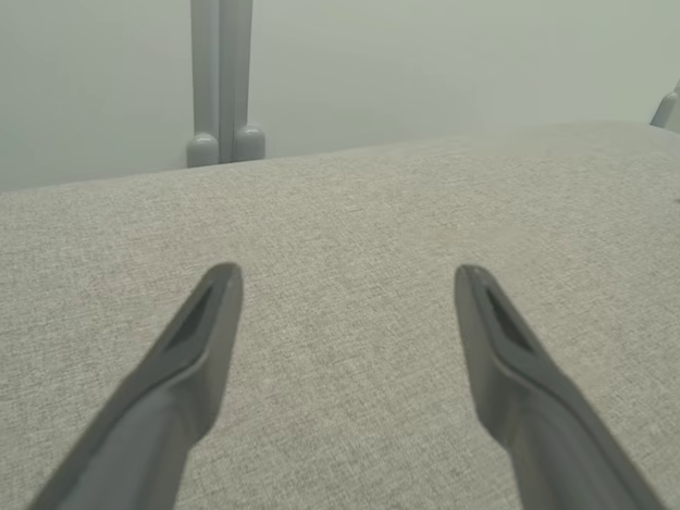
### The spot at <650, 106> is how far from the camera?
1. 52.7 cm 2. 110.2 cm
2

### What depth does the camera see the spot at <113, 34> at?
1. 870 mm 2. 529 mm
2

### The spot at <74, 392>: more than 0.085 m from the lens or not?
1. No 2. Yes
2

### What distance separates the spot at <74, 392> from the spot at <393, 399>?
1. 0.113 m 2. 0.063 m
1

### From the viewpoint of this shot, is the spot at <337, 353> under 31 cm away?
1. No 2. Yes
2

